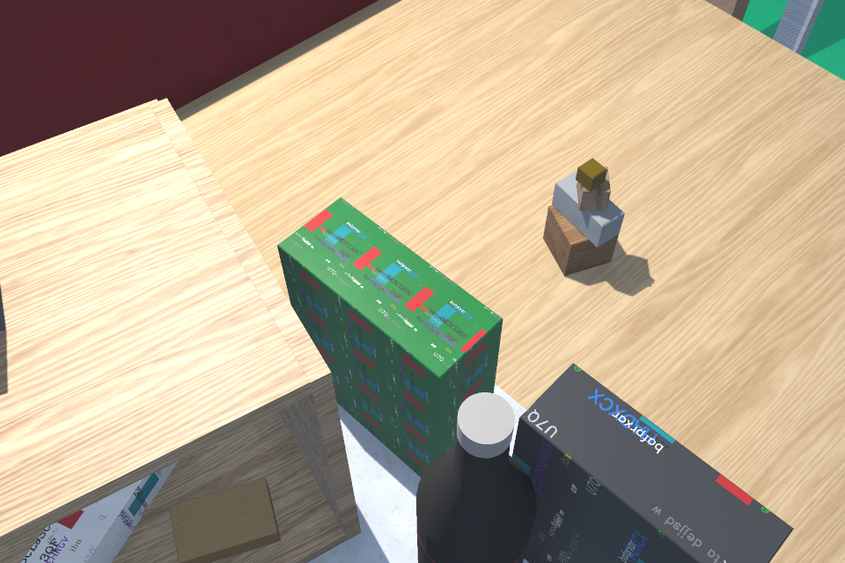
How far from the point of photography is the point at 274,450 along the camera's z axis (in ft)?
2.45

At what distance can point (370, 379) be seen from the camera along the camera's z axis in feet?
2.23

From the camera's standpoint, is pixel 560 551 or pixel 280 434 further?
pixel 280 434

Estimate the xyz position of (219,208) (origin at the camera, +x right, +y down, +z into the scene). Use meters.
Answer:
(-0.135, -0.048, 0.571)

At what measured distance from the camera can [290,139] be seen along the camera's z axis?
98.7 cm

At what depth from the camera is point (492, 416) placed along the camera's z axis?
44.8 centimetres

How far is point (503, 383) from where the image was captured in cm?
80.1

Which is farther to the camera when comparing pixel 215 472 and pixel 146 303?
pixel 215 472

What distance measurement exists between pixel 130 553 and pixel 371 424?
0.728 feet

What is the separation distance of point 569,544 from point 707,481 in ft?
0.45

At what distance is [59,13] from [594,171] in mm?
539

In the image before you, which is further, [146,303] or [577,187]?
[577,187]

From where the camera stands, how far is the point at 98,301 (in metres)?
0.53

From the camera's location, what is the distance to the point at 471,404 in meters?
0.45

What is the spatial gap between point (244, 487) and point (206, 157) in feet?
1.37

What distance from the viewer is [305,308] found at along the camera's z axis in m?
0.69

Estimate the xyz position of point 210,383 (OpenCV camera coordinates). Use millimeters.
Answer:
(-122, 59, 495)
